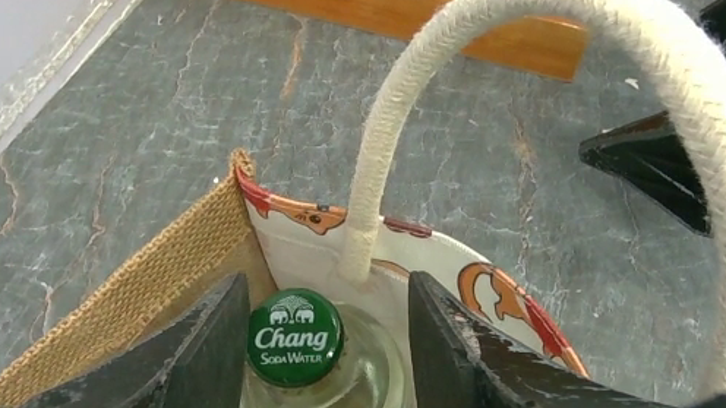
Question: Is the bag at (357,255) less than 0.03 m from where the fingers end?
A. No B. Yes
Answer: A

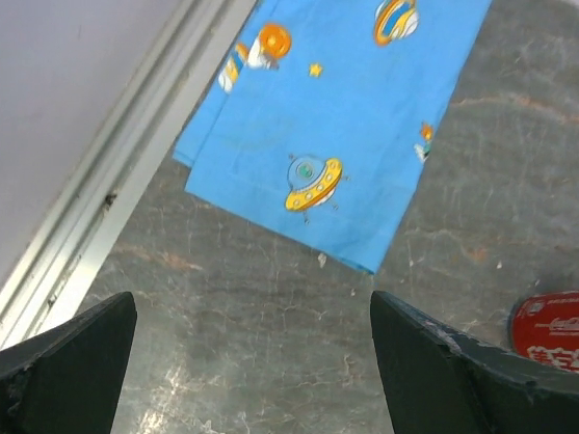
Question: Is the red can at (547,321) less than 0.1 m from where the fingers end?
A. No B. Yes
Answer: A

